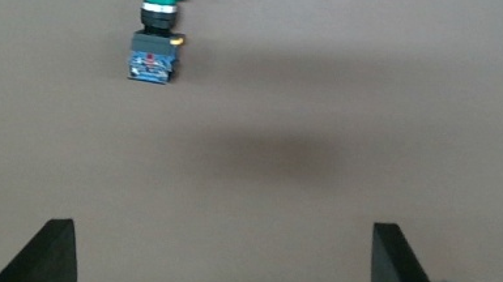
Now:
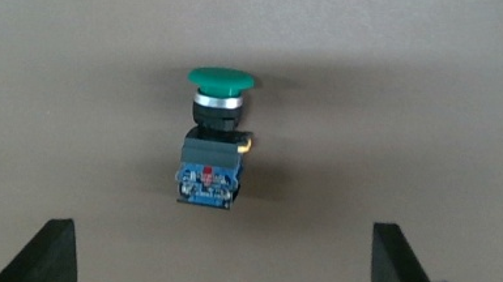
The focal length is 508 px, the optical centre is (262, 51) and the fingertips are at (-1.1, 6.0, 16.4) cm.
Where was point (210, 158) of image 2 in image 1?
[151, 48]
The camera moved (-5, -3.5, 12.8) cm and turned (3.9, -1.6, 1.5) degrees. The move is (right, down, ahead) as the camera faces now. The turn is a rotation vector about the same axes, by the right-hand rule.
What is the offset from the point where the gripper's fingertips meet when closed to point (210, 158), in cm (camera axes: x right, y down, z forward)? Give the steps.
In image 1: (151, 48)
Lens distortion: small
Corrected for the turn = (151, 48) rotated by (-3.9, 1.6, -1.5) degrees = (166, 85)
Shift in y = 85 − 158 = -73 px
Pixels from centre = 85 − 51 = 34 px
Depth = (focal length × move down − pixels from centre × move ahead) / shift = (508 × (-3.5) − 34 × 12.8) / (-73) = (-1778 − 435.2) / (-73) = -2213.2 / (-73) = 30.3 cm
Right of the camera = (x − centre x) × depth / focal length = (210 − 262) × 30.3 / 508 = -3.1 cm
Down from the camera = (y − centre y) × depth / focal length = (158 − 51) × 30.3 / 508 = 6.4 cm
From the fingertips = (right, down, depth) − fingertips = (-3.1, 6.4, 30.3) − (-1.1, 6.0, 16.4) = (-2.0, 0.4, 13.9) cm
If I closed now, would that point be between the fingertips? no
